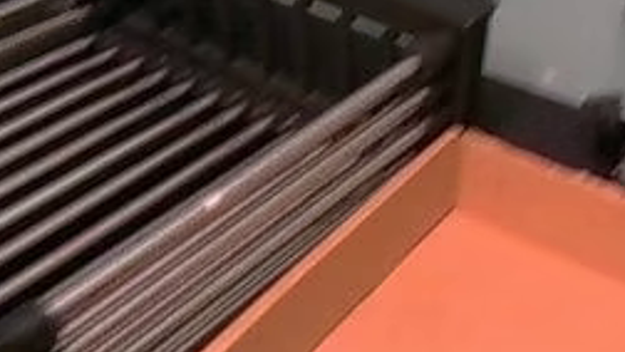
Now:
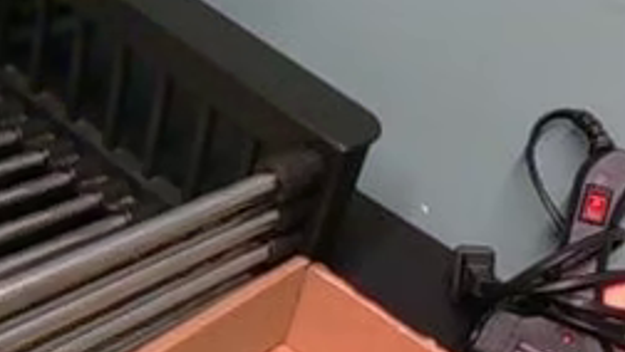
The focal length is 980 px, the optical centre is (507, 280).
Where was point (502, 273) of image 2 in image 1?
out of view
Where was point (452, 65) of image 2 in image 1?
out of view
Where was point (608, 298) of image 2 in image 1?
out of view
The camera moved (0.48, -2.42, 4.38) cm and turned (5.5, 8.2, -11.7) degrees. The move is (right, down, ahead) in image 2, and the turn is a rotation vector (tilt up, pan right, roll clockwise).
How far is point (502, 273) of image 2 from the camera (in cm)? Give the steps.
Same point in image 1: out of view, so can't triangulate
Depth ~ 45.0 cm
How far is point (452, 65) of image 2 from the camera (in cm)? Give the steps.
Same point in image 1: out of view, so can't triangulate
Depth ~ 42.4 cm
